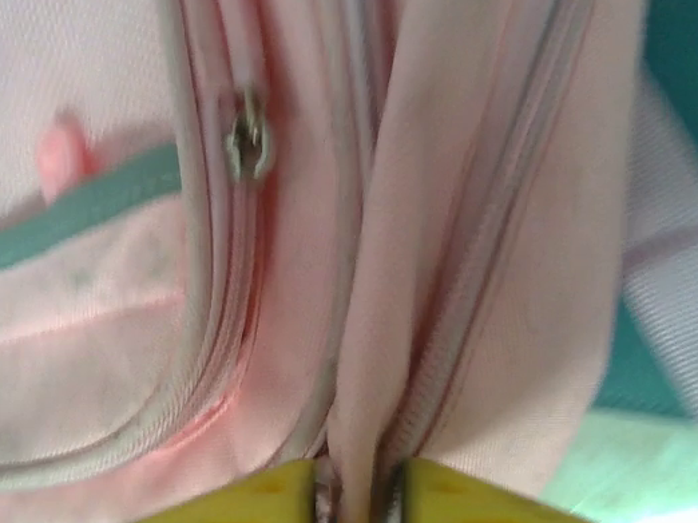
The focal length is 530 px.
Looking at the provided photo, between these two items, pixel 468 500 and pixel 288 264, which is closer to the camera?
pixel 468 500

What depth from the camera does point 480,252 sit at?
0.366 feet

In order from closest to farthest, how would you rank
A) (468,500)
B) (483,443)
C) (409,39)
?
(468,500), (409,39), (483,443)

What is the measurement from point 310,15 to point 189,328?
7.6 centimetres

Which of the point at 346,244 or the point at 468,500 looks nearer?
the point at 468,500

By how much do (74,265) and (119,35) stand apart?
0.059m

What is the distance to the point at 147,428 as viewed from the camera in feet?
0.450

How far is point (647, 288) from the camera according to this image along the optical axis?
125mm

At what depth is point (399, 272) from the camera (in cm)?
10.5

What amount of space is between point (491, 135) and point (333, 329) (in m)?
0.054

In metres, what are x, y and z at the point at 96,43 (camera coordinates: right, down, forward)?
(-0.059, -0.051, 0.126)

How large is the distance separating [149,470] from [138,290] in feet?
0.169

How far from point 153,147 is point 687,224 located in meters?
0.127

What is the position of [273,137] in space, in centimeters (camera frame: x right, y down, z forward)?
(-1.7, -2.8, 12.0)

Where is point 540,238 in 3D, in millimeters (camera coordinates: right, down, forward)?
(42, -5, 115)

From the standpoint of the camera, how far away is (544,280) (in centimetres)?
11.8

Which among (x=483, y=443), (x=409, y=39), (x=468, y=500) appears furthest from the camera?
(x=483, y=443)

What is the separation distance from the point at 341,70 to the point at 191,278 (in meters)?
0.059

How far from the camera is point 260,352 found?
5.15 inches

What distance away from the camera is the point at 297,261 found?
0.125 metres

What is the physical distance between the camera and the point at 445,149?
0.106 meters

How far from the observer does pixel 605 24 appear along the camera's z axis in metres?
0.105

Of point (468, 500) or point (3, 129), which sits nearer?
point (468, 500)
